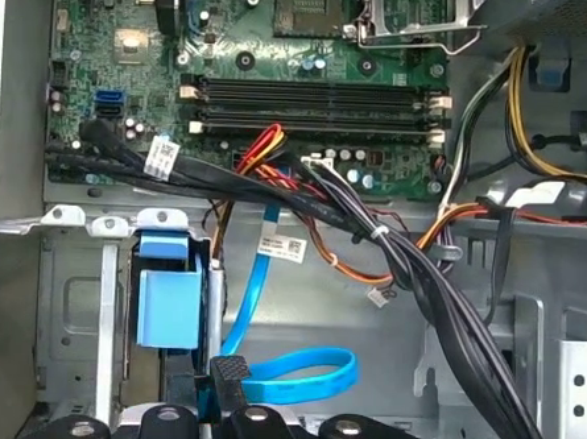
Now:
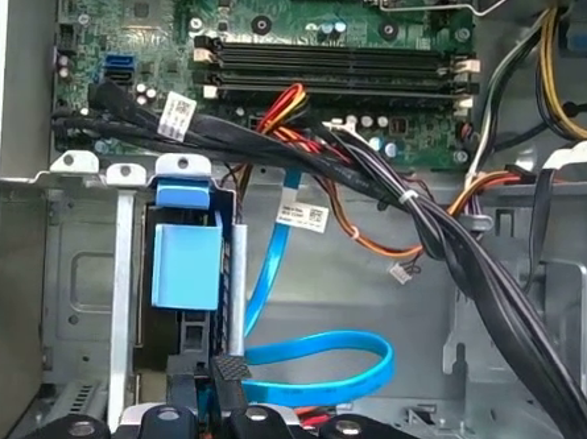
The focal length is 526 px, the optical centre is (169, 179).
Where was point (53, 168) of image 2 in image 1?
[43, 220]
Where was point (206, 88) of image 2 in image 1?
[192, 124]
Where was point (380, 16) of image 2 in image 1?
[359, 52]
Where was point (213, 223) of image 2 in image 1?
[193, 267]
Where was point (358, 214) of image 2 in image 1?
[336, 242]
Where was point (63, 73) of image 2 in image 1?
[56, 107]
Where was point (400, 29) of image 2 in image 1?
[378, 65]
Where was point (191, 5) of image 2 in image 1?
[178, 42]
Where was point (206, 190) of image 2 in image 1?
[184, 241]
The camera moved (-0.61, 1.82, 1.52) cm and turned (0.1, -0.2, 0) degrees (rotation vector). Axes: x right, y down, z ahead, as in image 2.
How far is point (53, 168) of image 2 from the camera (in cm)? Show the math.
Same point in image 1: (43, 220)
Lens distortion: small
Without the rotation = (43, 220) rotated by (-0.1, 0.2, 0) degrees = (45, 221)
Shift in y = 221 − 168 = 53 px
Pixels from centre = 221 − 179 = 42 px
Depth = (focal length × move down − pixels from centre × move ahead) / shift = (526 × 1.82 − 42 × 1.52) / 53 = (957.32 − 63.84) / 53 = 893.48 / 53 = 16.9 cm
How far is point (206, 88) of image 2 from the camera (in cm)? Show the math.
Same point in image 1: (192, 124)
Lens distortion: small
Without the rotation = (192, 124) rotated by (-0.1, 0.2, 0) degrees = (194, 125)
Shift in y = 125 − 88 = 37 px
Pixels from centre = 125 − 179 = -54 px
Depth = (focal length × move down − pixels from centre × move ahead) / shift = (526 × 1.82 − (-54) × 1.52) / 37 = (957.32 − (-82.08)) / 37 = 1039.4 / 37 = 28.1 cm
